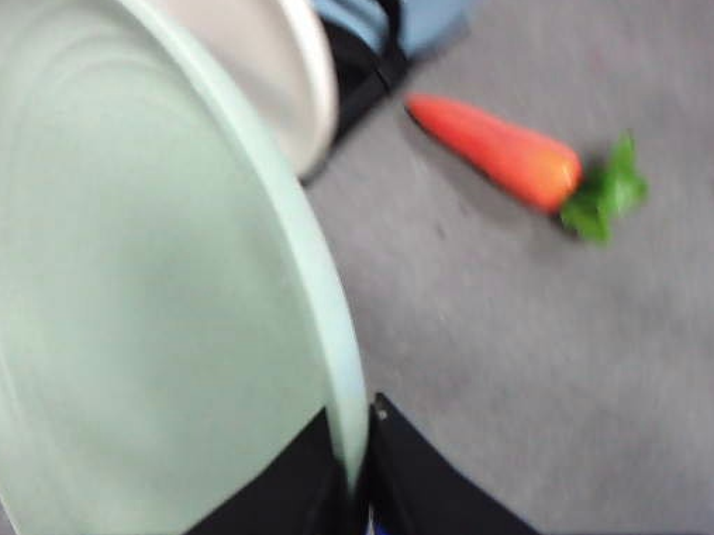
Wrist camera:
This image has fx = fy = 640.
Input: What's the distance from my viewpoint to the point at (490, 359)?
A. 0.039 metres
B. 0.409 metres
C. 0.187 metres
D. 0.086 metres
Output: B. 0.409 metres
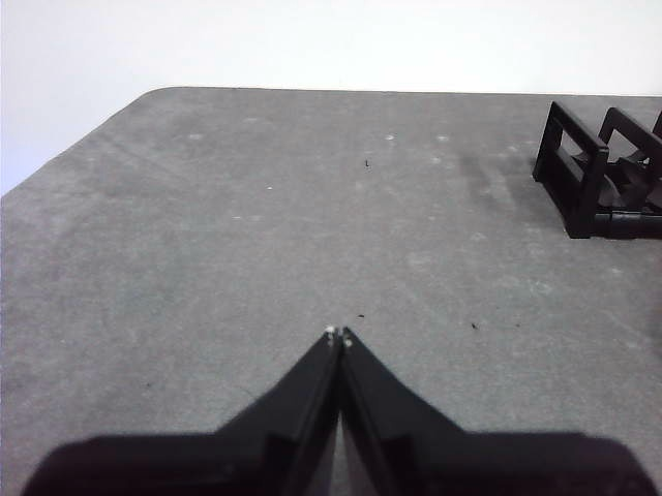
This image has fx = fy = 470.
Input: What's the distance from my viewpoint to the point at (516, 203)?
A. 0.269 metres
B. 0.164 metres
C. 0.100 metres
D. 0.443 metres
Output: D. 0.443 metres
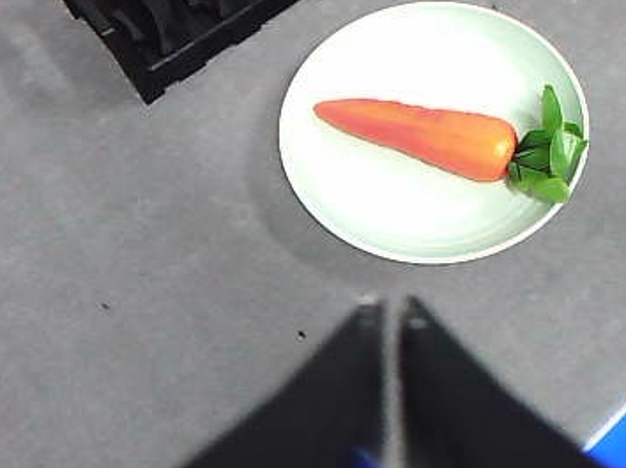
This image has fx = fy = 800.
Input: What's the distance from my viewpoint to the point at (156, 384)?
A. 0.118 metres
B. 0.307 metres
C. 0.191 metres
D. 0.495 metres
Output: D. 0.495 metres
